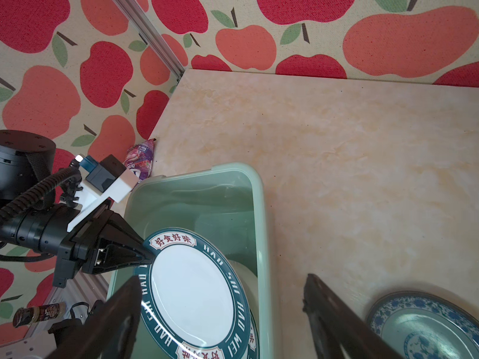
The lateral offset of the mint-green plastic bin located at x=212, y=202 from the gripper fingertips is 2.0 centimetres left.
Seen from the camera, the mint-green plastic bin lies at a depth of 43.2 centimetres.
